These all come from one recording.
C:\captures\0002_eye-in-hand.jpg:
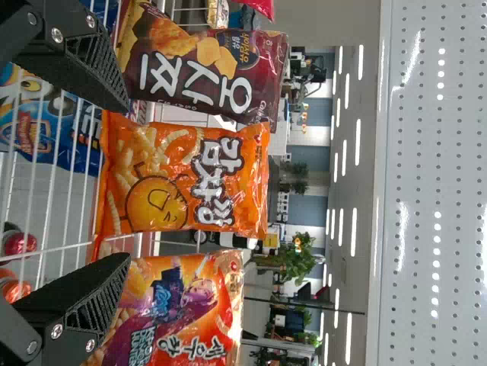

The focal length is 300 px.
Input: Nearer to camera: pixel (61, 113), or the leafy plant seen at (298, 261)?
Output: pixel (61, 113)
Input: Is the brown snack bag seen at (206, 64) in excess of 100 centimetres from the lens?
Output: No
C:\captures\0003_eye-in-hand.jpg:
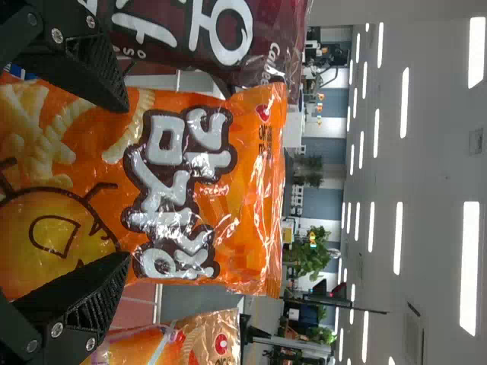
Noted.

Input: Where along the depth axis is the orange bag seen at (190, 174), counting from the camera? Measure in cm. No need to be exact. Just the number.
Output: 19
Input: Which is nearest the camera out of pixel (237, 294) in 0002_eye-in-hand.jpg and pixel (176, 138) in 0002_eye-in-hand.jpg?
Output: pixel (176, 138) in 0002_eye-in-hand.jpg
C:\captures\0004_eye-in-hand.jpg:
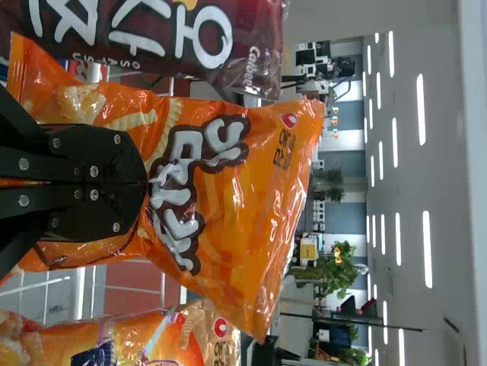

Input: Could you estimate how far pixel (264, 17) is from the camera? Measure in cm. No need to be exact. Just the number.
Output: 27
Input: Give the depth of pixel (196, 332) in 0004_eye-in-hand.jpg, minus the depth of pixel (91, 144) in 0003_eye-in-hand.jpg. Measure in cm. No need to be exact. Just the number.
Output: 7
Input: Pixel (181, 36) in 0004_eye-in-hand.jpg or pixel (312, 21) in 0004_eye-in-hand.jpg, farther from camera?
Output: pixel (312, 21) in 0004_eye-in-hand.jpg
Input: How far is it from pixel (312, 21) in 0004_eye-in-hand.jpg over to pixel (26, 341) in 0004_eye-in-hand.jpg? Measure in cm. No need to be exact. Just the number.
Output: 213
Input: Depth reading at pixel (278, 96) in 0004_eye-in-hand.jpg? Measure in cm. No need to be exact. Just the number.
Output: 28
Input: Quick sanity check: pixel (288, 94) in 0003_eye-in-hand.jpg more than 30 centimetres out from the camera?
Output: No
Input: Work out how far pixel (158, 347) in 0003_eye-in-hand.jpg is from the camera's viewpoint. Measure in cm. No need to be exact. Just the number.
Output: 21
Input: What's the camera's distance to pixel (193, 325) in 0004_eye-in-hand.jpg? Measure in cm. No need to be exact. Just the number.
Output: 24
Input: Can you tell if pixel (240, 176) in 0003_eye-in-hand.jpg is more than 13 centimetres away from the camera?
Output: Yes
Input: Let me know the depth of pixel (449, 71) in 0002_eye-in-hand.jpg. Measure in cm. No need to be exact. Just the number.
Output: 40
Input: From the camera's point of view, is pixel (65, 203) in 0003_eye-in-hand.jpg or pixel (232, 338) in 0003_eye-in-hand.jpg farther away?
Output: pixel (232, 338) in 0003_eye-in-hand.jpg
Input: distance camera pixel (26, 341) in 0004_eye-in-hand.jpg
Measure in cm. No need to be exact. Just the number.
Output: 19
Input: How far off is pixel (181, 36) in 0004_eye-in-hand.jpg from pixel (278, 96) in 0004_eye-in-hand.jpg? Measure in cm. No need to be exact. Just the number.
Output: 10
